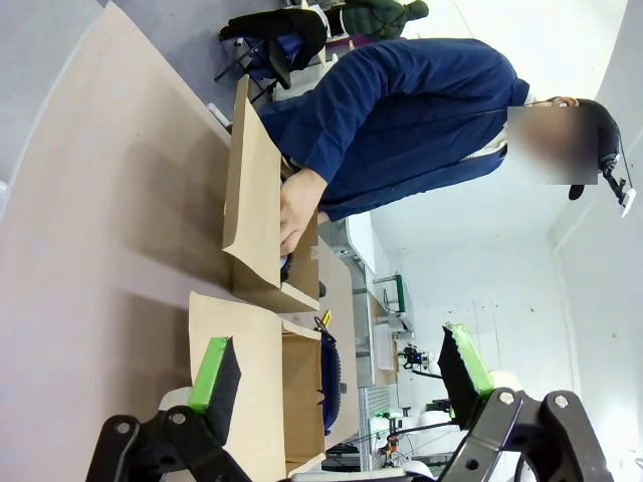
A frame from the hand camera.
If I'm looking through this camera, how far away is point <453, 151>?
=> Point <453, 151> sits about 75.1 cm away.
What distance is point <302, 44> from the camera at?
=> It's about 212.8 cm away.
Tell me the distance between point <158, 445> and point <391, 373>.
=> Straight line: 280.3 cm.
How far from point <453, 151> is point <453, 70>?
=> Best guess: 18.8 cm.
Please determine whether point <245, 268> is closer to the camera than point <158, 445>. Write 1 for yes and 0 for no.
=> 0
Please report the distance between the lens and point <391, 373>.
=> About 266.1 cm.
